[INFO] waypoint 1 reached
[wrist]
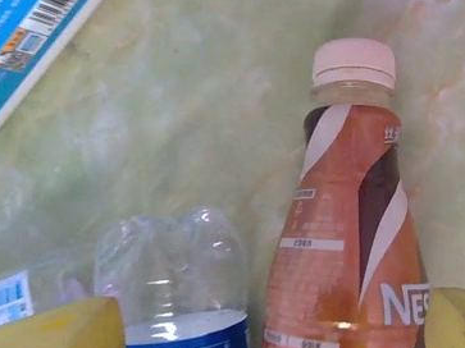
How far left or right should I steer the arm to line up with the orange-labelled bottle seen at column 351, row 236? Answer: right: 2.6 cm
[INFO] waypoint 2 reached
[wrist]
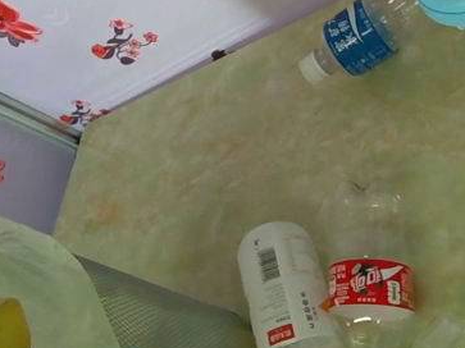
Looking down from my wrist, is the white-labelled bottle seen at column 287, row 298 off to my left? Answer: no
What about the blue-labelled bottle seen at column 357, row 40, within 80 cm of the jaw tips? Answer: yes
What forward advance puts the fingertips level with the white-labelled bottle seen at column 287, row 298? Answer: 21.8 cm
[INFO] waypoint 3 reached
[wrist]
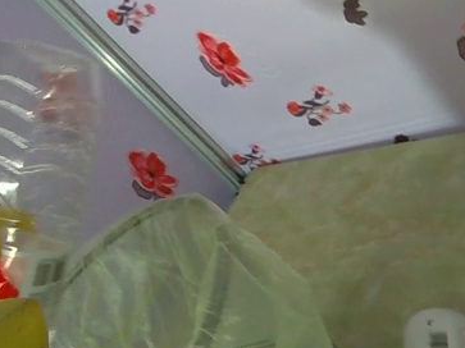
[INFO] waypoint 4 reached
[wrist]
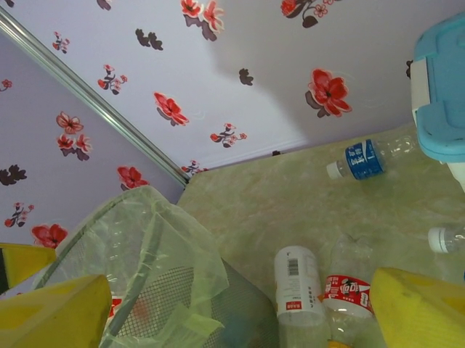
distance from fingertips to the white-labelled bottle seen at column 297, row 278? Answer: 33.9 cm
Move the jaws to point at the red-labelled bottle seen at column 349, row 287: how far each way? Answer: right: 14.2 cm, down: 20.4 cm
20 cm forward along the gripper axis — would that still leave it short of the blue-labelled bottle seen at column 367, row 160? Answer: yes
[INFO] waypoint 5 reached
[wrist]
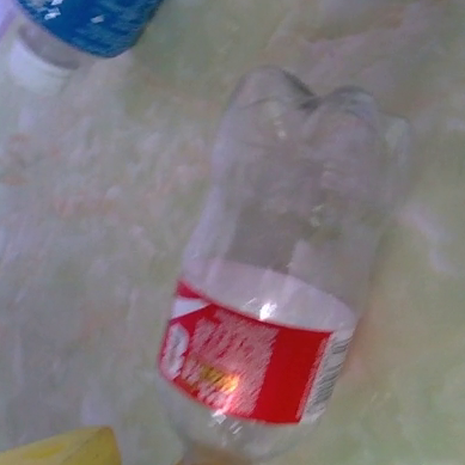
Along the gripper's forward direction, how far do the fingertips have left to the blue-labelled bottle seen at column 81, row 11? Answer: 17.6 cm
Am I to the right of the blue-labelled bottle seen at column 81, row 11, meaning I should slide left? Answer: yes
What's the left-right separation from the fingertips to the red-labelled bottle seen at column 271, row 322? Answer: left: 0.9 cm
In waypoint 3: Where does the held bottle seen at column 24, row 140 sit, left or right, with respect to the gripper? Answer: left
